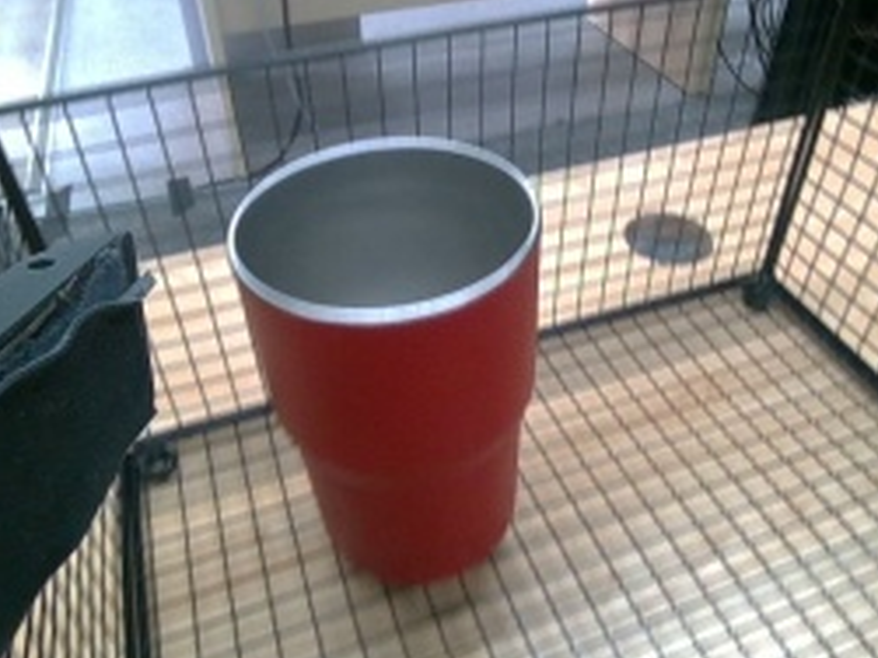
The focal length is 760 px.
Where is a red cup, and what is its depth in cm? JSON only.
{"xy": [386, 236], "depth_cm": 25.3}
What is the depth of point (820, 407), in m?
0.328
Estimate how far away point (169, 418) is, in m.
0.333
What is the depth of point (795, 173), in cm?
36.0
